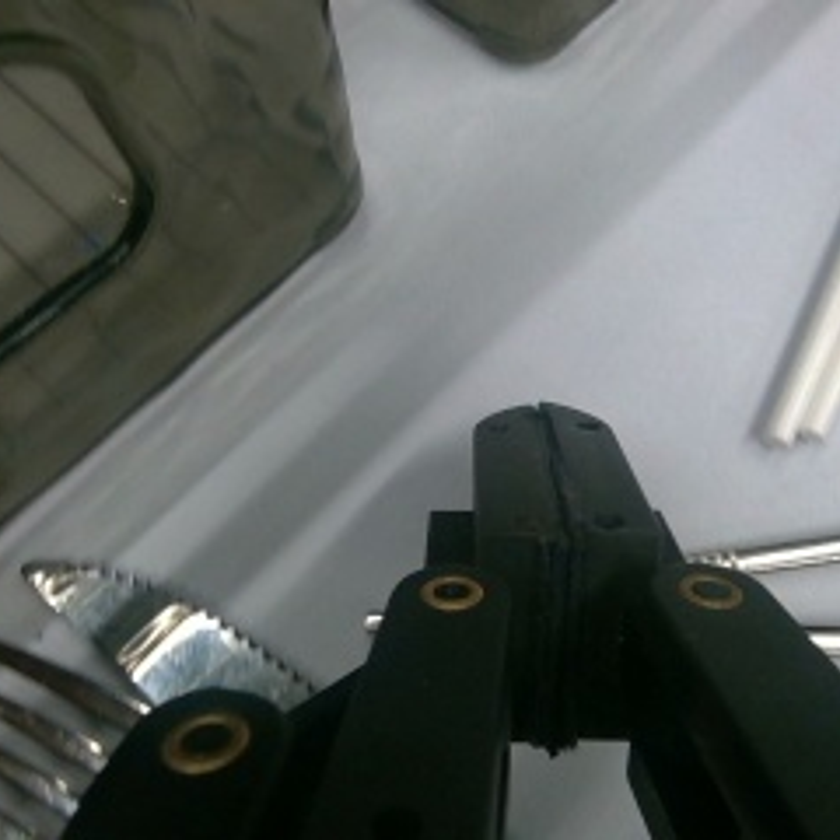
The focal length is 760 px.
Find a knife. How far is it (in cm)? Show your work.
Position in the image: (180, 652)
Opposite edges: (133, 679), (187, 602)
Size in pixels = √((187 - 133)² + (679 - 602)²) = 94 px
Actual size ≈ 1.2 cm
Distance from the camera = focal length · actual size / size in pixels = 760 · 1.2 / 94 = 9.7 cm
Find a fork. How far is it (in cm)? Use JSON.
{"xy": [50, 778], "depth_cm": 10.1}
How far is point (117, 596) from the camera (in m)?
0.108
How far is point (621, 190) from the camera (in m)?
0.130
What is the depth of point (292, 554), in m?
0.111
